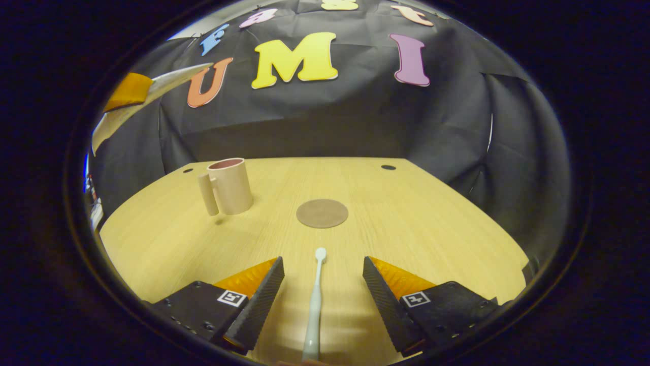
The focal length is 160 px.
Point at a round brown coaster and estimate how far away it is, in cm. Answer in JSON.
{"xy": [322, 213], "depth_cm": 28.5}
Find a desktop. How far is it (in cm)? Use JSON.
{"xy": [431, 223], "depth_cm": 24.7}
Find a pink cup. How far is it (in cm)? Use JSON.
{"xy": [228, 185], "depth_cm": 24.1}
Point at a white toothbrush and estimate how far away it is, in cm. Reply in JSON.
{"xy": [315, 300], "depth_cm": 12.7}
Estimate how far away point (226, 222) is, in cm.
24.3
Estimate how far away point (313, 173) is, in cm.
47.3
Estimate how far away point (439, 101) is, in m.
0.46
